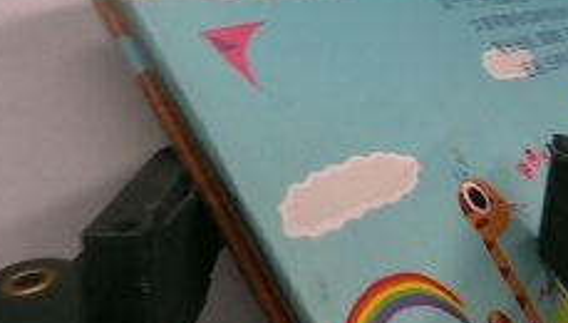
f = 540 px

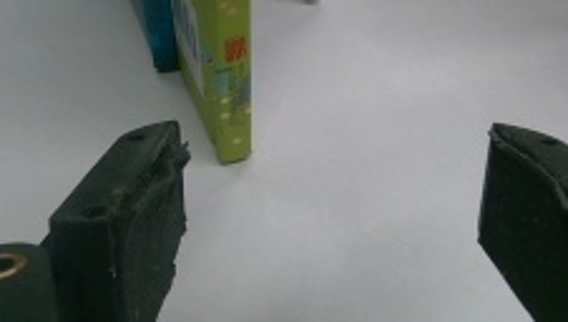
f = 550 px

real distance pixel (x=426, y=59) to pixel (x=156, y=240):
17 centimetres
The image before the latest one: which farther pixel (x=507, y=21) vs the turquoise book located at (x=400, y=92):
pixel (x=507, y=21)
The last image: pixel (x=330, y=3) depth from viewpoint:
25 centimetres
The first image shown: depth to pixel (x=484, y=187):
10 centimetres
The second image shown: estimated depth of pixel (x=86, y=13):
21 centimetres
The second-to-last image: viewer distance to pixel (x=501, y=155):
11 centimetres
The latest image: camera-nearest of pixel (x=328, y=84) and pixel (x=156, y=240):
pixel (x=156, y=240)
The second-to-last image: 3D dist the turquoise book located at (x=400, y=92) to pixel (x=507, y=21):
8 centimetres
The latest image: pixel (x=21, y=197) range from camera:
15 centimetres
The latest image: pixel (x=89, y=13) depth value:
21 centimetres
